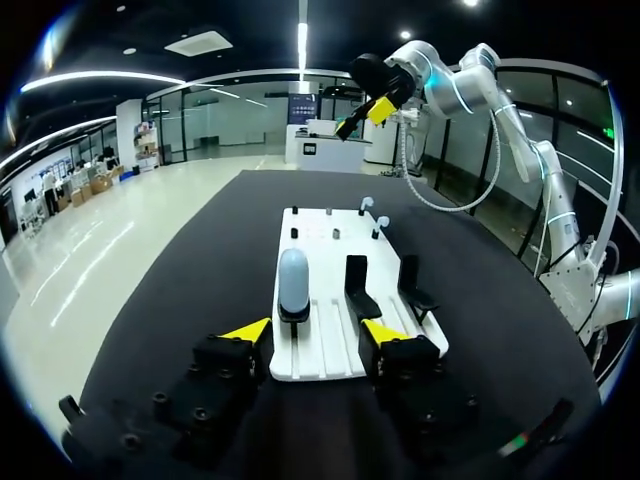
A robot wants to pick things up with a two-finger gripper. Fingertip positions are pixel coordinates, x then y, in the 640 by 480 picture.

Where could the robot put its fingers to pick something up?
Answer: [[397, 270], [429, 329]]

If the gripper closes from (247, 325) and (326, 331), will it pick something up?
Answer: No

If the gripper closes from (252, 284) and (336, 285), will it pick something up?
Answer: Yes

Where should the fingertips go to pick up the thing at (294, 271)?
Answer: [[265, 292], [322, 295]]

